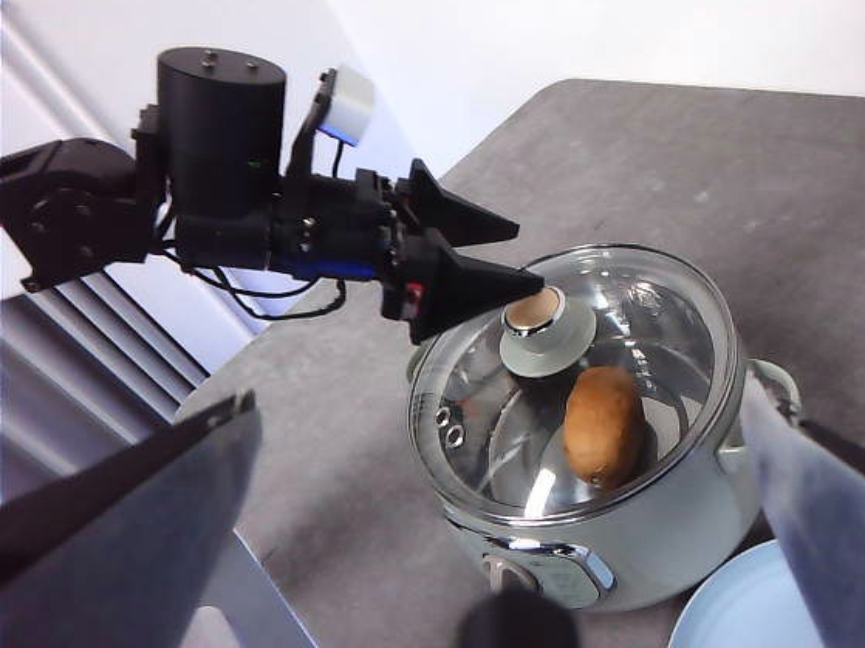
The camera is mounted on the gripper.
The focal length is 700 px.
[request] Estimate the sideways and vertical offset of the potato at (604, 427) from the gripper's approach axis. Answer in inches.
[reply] Aligning the claw with the potato at (604, 427) in the end effector's frame takes 2.6 in to the right and 7.7 in down.
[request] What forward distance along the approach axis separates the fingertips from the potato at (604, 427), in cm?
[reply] About 28.7 cm.
